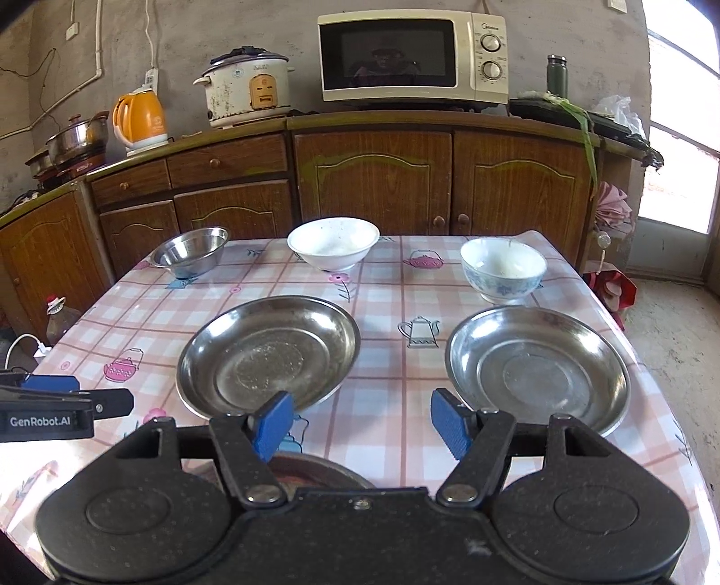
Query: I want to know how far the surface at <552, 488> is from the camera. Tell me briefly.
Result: Somewhere near 5.2cm.
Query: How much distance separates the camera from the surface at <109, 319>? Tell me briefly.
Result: 46.4cm.
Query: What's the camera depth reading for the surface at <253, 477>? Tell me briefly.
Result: Somewhere near 6.0cm.
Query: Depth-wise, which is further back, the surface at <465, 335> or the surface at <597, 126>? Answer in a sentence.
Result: That would be the surface at <597, 126>.
